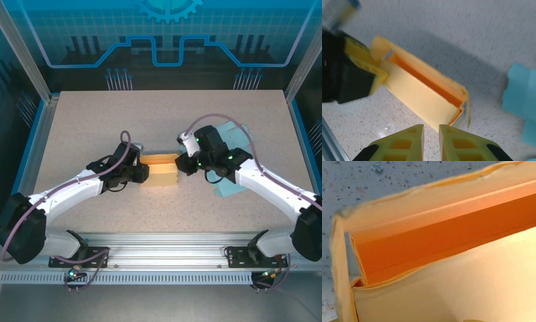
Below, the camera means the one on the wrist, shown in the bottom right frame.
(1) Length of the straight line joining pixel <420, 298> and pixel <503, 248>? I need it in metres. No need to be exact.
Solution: 0.03 m
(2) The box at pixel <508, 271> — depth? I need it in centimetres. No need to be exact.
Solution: 10 cm
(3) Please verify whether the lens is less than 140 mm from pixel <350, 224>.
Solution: Yes
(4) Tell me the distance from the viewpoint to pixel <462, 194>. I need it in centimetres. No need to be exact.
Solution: 10 cm
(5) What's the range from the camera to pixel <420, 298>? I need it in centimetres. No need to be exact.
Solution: 9 cm
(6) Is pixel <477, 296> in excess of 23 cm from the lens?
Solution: No
